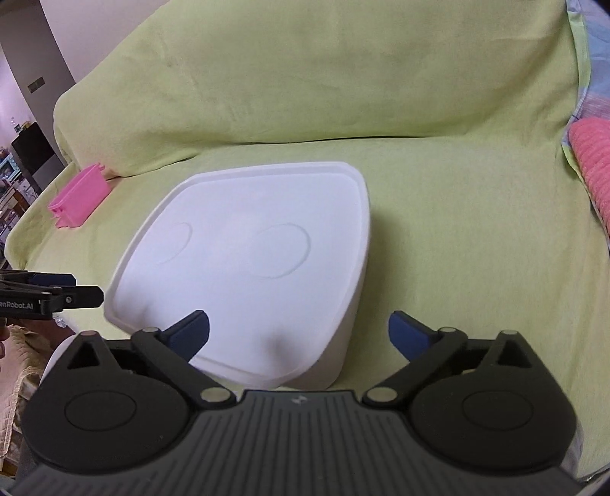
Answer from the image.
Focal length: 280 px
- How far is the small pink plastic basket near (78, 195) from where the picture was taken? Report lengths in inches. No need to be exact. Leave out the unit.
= 30
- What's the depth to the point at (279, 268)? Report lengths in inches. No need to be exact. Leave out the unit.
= 10
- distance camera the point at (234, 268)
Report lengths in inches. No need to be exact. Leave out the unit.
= 10
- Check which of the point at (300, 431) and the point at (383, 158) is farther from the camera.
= point at (383, 158)
